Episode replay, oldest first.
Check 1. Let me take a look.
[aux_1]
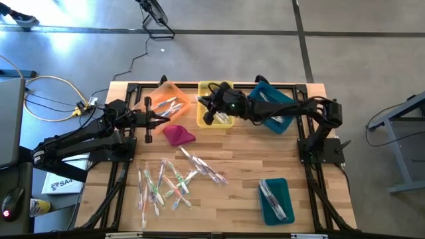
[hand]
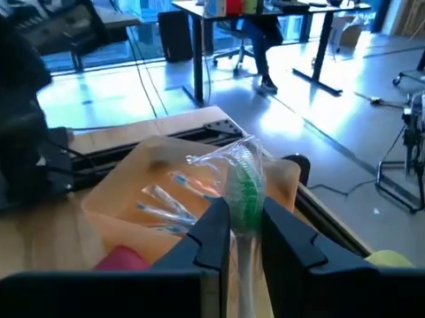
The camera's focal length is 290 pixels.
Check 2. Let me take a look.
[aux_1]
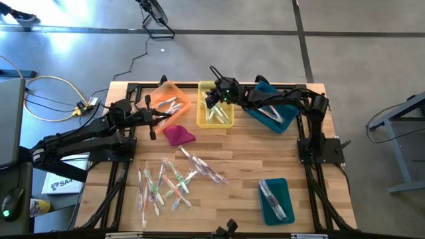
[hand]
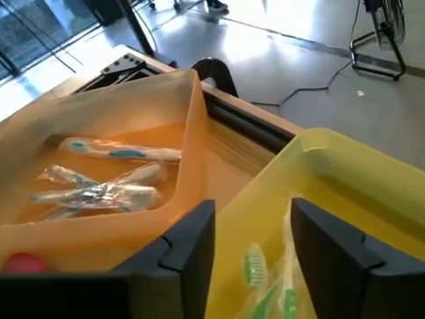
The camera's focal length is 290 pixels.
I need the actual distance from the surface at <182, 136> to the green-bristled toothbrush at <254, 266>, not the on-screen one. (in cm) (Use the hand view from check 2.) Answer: 18.9 centimetres.
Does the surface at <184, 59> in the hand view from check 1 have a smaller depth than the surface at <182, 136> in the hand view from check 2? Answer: No.
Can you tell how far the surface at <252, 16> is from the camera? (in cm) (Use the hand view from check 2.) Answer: 245.8 centimetres.
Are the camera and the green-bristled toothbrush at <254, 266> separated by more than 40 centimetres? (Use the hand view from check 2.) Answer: No.
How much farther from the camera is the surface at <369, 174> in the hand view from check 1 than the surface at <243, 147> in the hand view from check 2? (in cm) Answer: 154.0 centimetres.
